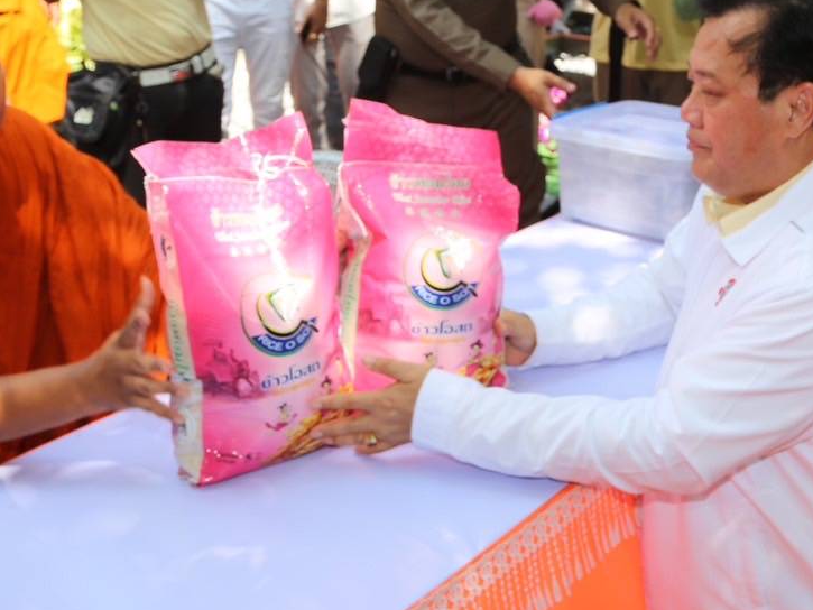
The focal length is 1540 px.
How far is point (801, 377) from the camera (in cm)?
182.9
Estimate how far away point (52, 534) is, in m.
1.746
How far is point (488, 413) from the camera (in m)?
1.831
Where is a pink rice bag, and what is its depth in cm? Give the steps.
Pixel: (247, 296)
Endpoints: (237, 141), (253, 468)
Span in pixels = √((253 - 237)² + (468 - 141)²) = 327 px
Real span ≈ 37.5 cm
Distance = focal length · real span / span in pixels = 1540 · 37.5 / 327 = 176.6 cm
